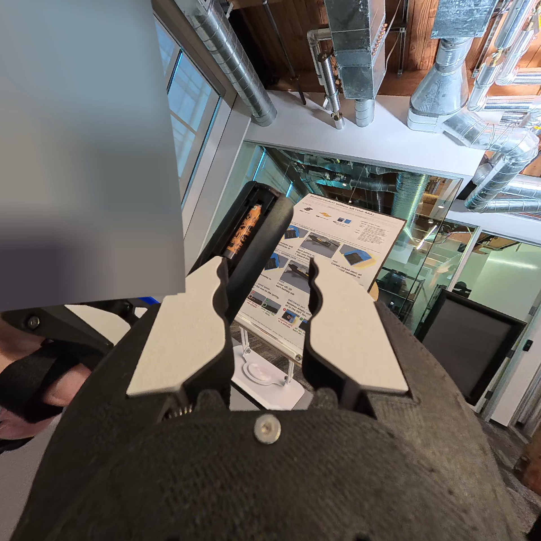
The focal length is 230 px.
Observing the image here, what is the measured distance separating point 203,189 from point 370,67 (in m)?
2.537

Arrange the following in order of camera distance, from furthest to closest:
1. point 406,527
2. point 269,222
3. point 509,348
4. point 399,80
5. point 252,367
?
point 399,80
point 509,348
point 252,367
point 269,222
point 406,527

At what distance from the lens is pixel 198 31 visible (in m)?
2.157

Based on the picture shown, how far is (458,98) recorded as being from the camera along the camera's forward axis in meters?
2.006

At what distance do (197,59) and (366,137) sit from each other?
227.8cm

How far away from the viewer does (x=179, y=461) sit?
4.5 centimetres

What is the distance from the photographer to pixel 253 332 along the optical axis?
0.488 meters

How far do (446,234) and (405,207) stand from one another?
108.0cm

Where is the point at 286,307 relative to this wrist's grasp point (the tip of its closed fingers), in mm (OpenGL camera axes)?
(38, -88, -354)

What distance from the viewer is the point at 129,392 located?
0.061m

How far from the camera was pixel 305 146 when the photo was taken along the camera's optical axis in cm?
303.3

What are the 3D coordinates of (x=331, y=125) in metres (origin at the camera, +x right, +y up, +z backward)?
(0.779, 1.855, -2.898)

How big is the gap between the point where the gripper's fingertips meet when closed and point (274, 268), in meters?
0.404

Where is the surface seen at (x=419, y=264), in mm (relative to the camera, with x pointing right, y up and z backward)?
(2995, 128, -4573)

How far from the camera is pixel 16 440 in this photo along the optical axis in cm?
13.8

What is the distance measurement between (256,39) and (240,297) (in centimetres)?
408.2

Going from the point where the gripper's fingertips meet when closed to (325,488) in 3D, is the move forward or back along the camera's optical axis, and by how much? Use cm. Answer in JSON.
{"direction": "back", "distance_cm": 10.3}

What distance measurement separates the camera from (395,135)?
2.559 m

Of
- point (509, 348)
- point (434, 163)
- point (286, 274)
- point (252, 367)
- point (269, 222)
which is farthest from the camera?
point (434, 163)

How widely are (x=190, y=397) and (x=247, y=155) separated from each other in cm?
406.3

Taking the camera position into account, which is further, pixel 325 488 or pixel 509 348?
pixel 509 348

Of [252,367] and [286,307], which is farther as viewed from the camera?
[252,367]

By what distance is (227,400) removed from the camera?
1.444 ft

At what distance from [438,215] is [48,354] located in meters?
4.099

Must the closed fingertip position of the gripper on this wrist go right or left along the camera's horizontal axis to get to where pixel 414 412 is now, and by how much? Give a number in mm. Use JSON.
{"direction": "right", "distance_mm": 37}

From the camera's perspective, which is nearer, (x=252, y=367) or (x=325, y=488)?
(x=325, y=488)

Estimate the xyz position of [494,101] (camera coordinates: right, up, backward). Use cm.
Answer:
(186.3, 140.9, -188.7)
